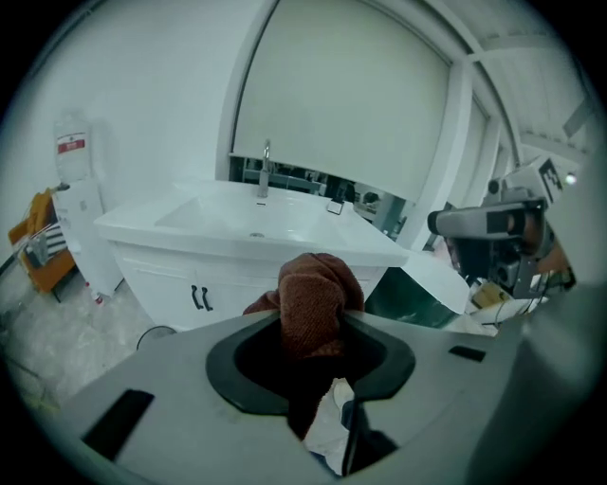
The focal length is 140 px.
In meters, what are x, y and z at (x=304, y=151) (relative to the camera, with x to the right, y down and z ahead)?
(-0.001, -0.562, 0.799)

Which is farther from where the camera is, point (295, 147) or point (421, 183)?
point (421, 183)

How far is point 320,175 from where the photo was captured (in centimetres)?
101.6

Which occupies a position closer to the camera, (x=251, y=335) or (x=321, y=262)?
(x=251, y=335)

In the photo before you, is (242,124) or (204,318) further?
(242,124)

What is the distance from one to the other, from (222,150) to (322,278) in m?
0.860

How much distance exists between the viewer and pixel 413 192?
1.087m

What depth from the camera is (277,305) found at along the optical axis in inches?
3.75

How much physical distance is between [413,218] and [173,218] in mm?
1696

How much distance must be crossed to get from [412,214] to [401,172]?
0.454 meters

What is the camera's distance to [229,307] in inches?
18.20

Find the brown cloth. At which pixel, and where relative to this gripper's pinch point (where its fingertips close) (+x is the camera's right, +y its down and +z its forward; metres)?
(318, 298), offset (0.000, -0.017, -0.023)

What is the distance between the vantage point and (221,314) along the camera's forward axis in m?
0.481

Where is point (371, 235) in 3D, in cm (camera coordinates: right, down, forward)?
(26.0, -2.5, 53.3)

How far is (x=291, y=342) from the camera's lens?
0.255 feet

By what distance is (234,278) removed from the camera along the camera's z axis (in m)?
0.395

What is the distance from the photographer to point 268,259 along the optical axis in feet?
1.085

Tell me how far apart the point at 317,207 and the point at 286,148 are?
0.433 m
